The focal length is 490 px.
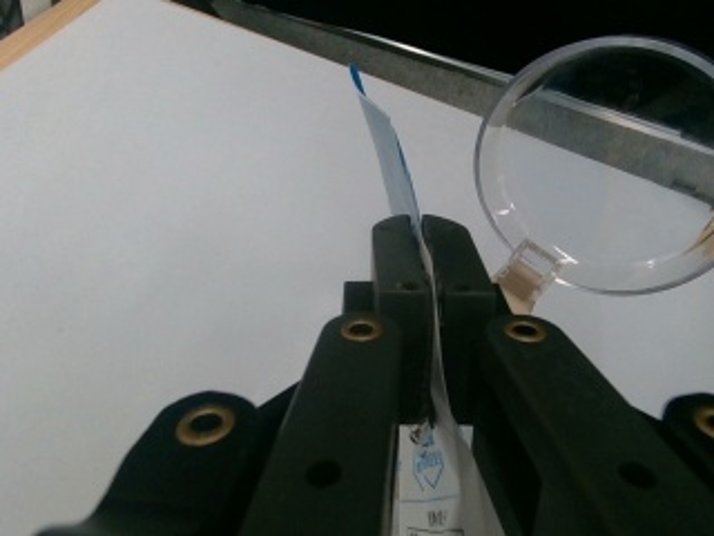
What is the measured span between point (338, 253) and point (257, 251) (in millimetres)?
47

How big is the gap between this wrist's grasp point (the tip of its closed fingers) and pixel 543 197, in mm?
74

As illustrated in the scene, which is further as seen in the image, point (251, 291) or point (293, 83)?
point (293, 83)

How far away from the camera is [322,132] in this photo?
1.130 feet

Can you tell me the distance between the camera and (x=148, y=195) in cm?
29.8

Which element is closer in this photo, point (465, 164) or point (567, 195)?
point (567, 195)

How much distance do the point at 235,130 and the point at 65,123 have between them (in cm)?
10.6

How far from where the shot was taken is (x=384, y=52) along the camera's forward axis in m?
1.499

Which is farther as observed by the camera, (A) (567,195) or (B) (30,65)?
(B) (30,65)

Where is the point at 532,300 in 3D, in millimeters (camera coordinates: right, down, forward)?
(67, 12, 180)

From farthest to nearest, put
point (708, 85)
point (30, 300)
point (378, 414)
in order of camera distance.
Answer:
point (30, 300)
point (708, 85)
point (378, 414)

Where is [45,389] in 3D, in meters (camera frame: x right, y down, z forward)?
(-0.145, 0.057, 0.233)

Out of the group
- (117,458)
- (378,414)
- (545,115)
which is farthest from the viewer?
(117,458)

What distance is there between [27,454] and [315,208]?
190mm

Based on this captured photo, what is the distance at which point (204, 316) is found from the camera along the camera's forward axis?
0.857ft

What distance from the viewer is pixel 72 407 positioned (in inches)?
9.06

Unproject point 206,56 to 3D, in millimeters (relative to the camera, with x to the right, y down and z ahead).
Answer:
(-114, -160, 373)

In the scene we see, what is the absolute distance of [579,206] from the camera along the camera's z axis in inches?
6.28

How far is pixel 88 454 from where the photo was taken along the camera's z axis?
0.723 ft

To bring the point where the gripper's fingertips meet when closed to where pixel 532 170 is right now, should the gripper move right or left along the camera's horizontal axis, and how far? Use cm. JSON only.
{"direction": "right", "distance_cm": 4.3}

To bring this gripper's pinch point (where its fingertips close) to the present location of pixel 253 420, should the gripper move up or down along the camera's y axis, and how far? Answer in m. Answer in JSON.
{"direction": "down", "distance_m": 0.018}

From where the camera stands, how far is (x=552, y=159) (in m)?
0.156

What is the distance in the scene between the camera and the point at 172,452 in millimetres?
58

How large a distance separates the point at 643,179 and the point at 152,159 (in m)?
0.279

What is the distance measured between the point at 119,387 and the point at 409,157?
0.228m

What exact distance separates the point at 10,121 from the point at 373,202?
23.5 cm

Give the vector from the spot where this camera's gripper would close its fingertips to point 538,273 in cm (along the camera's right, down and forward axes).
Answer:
(5.0, 0.0, 6.1)
